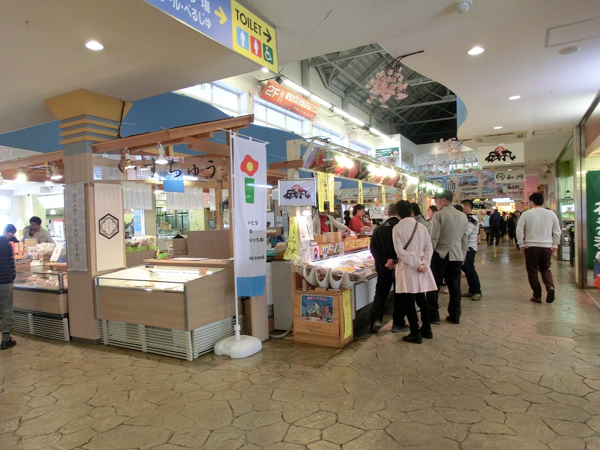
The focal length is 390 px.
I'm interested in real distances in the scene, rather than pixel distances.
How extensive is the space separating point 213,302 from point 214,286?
19cm

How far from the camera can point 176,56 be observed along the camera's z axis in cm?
417

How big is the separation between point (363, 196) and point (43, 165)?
39.6 ft

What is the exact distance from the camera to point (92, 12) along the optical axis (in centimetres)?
323

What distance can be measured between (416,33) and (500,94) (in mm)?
2780

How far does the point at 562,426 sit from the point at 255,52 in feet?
12.8

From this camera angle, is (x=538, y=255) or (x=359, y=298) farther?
(x=538, y=255)

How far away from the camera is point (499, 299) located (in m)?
7.13

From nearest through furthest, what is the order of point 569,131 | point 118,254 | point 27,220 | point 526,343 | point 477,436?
point 477,436
point 526,343
point 118,254
point 569,131
point 27,220

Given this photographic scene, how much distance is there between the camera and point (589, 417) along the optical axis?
3.03 m

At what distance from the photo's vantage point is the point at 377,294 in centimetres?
549

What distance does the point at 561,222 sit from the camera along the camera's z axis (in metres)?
11.6

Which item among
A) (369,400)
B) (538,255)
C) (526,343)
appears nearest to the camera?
(369,400)

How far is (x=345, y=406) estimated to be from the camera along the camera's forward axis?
131 inches

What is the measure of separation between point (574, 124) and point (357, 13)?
22.3 ft

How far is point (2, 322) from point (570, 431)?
6.46 metres

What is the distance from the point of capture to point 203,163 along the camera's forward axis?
6.96 m

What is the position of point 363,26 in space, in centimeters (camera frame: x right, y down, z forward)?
(62, -195, 384)

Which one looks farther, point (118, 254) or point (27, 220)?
point (27, 220)

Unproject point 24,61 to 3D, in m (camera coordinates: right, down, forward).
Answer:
(-2.93, -1.74, 4.16)

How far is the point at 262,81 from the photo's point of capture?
13.8 metres

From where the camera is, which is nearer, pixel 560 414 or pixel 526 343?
pixel 560 414

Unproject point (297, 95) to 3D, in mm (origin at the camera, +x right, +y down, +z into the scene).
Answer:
(-80, -4797, 14539)
